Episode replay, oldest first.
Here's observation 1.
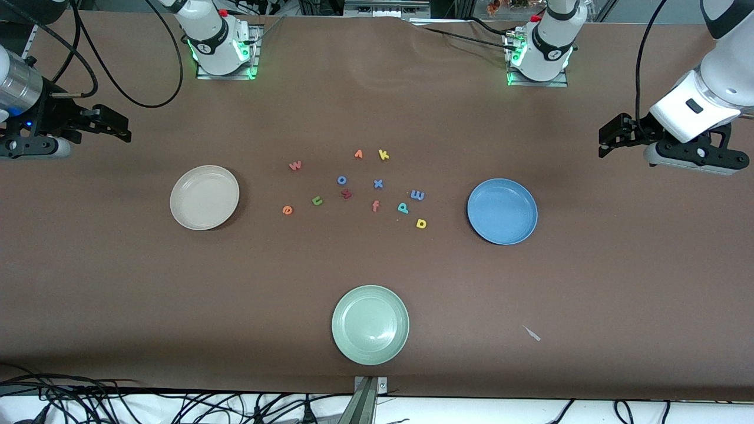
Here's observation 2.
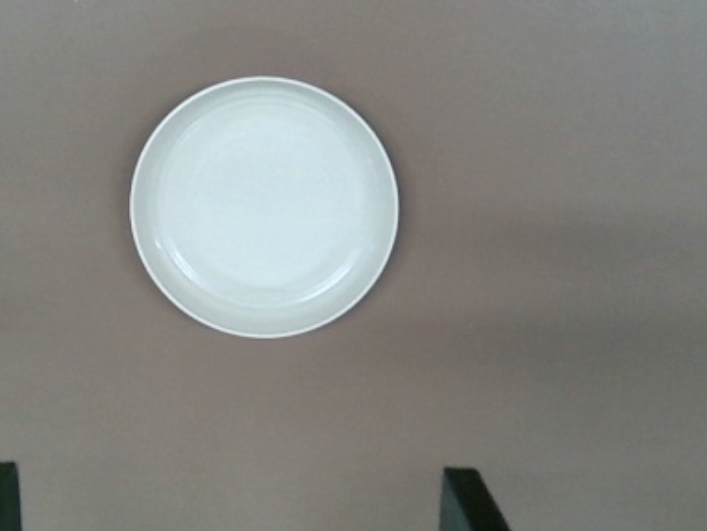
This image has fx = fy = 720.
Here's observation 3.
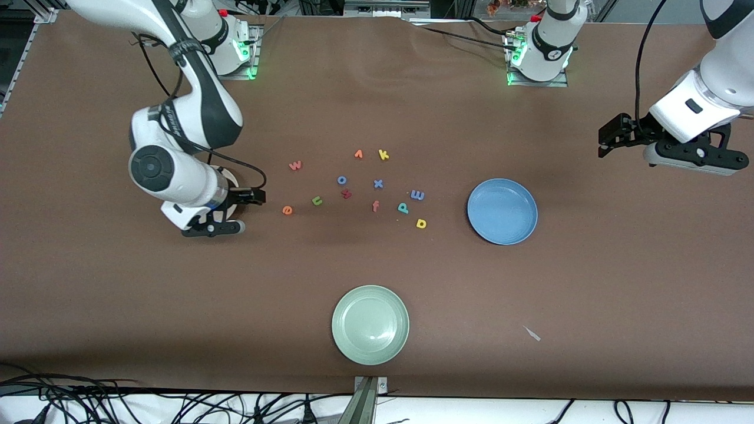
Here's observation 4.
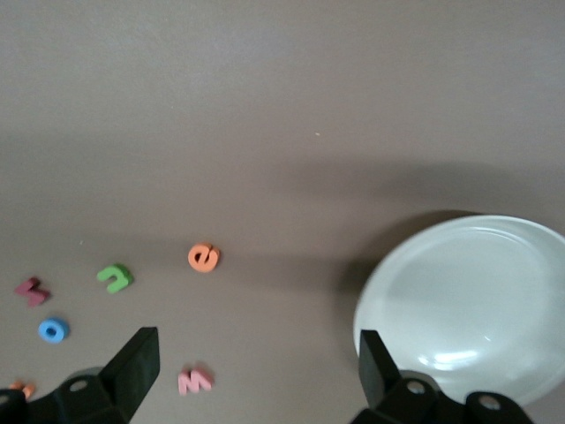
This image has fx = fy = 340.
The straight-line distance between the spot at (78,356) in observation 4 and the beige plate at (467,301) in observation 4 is 0.387 m.
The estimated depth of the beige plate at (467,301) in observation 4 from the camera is 0.304 m.
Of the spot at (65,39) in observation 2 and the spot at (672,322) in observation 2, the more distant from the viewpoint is the spot at (672,322) in observation 2.
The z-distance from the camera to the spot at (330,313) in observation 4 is 0.320 m.
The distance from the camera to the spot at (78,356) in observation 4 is 0.351 m.
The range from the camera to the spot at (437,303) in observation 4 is 0.305 m.
